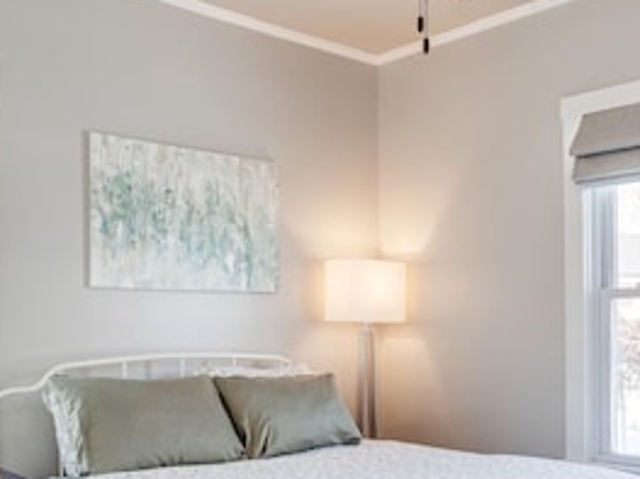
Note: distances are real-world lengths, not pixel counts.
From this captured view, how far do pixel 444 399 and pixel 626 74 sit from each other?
5.92 ft

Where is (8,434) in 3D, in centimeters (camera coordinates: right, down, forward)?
(-123, 78, 319)

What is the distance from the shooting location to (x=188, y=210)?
3768mm

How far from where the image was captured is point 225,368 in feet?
12.4

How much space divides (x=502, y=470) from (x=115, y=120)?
7.26 feet

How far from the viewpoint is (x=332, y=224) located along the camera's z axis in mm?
4329

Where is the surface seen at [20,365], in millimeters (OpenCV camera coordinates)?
(-1192, 516, 3247)

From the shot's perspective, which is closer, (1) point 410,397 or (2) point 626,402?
(2) point 626,402

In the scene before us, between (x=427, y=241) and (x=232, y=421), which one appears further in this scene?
(x=427, y=241)

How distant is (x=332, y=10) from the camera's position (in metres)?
3.98

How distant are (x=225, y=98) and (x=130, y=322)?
1.19 m

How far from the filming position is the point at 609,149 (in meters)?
3.42

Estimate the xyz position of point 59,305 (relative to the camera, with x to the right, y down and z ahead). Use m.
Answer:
(-1.07, 0.28, 3.38)

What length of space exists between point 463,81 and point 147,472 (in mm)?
2528

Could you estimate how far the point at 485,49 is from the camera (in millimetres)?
4074

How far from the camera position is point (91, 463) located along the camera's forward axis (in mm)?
2787

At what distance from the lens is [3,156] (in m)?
3.32

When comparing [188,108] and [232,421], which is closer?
[232,421]

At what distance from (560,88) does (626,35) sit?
36 cm

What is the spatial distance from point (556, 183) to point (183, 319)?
184cm

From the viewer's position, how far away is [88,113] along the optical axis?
11.7 ft
